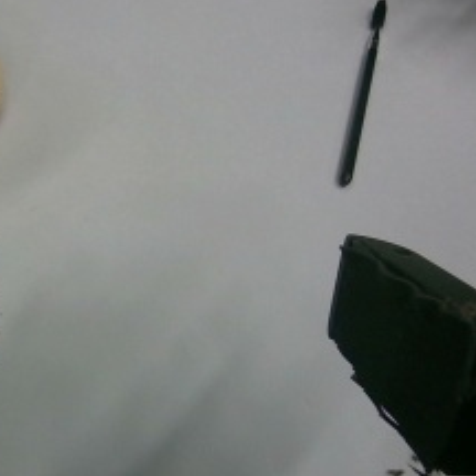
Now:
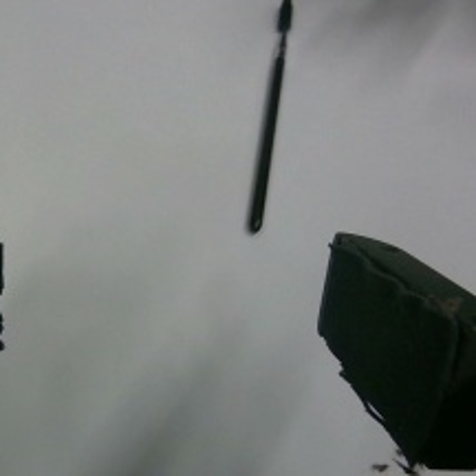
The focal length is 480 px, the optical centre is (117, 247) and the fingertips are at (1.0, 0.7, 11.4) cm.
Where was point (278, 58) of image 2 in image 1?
[371, 50]
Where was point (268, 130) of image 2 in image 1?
[360, 105]
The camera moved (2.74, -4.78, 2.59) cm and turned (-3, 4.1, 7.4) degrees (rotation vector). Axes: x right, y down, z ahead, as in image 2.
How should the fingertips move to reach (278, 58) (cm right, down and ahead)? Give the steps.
Match in image 1: (371, 50)
Lens distortion: small
Corrected for the turn = (371, 50) rotated by (3, -4.1, -7.4) degrees = (306, -2)
Disparity in y = -2 − 58 = -60 px
Pixels from centre = -2 − 247 = -249 px
Depth = (focal length × move down − pixels from centre × move ahead) / disparity = (480 × (-4.78) − (-249) × 2.59) / (-60) = (-2294.4 − (-644.91)) / (-60) = -1649.49 / (-60) = 27.5 cm
Right of the camera ≈ 9.4 cm
Down from the camera ≈ -10.9 cm
Offset = (right, down, depth) − fingertips = (9.4, -10.9, 27.5) − (1.0, 0.7, 11.4) = (8.4, -11.6, 16.1) cm
Is that point where the fingertips would close? no
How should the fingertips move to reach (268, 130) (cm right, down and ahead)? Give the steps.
Match in image 1: (360, 105)
Lens distortion: small
Corrected for the turn = (360, 105) rotated by (3, -4.1, -7.4) degrees = (301, 54)
Disparity in y = 54 − 130 = -76 px
Pixels from centre = 54 − 247 = -193 px
Depth = (focal length × move down − pixels from centre × move ahead) / disparity = (480 × (-4.78) − (-193) × 2.59) / (-76) = (-2294.4 − (-499.87)) / (-76) = -1794.53 / (-76) = 23.6 cm
Right of the camera = (x − centre x) × depth / focal length = (268 − 117) × 23.6 / 480 = 7.4 cm
Down from the camera = (y − centre y) × depth / focal length = (130 − 247) × 23.6 / 480 = -5.8 cm
Offset = (right, down, depth) − fingertips = (7.4, -5.8, 23.6) − (1.0, 0.7, 11.4) = (6.4, -6.5, 12.2) cm
Is that point where the fingertips would close? no
